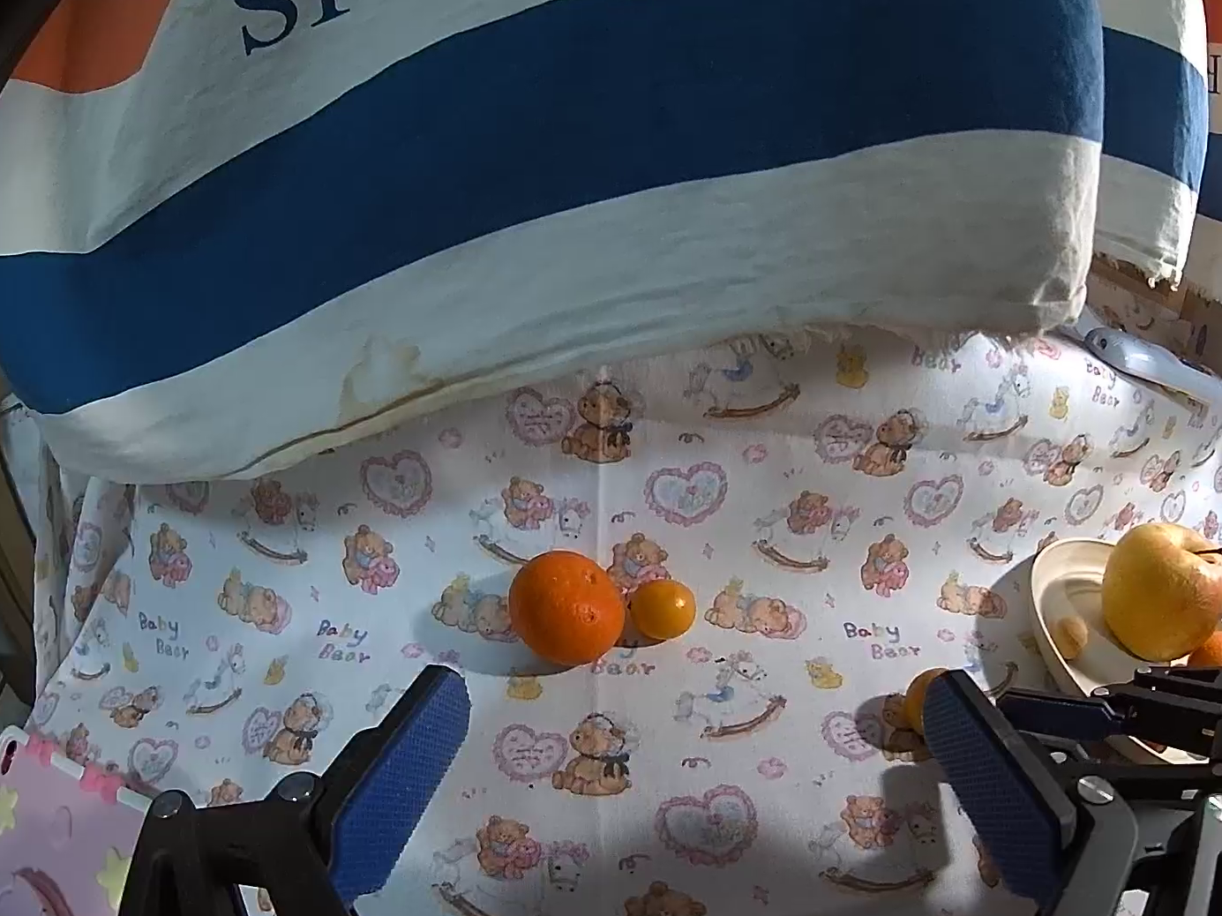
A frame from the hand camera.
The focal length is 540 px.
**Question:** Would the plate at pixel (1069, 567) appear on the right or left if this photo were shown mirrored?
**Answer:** left

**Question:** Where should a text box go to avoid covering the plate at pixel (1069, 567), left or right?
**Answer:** left

